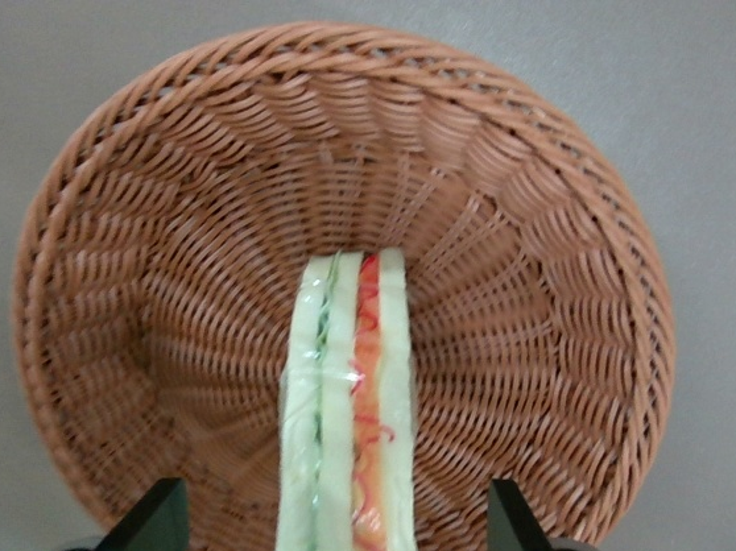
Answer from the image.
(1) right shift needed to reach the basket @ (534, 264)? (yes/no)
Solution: yes
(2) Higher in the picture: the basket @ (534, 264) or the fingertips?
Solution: the basket @ (534, 264)
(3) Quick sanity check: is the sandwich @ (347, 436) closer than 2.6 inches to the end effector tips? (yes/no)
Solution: yes
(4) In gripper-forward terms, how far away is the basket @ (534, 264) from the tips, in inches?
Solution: about 3.5 inches
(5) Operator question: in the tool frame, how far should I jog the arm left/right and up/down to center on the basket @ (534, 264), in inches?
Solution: 3.4 inches right / 2.6 inches up
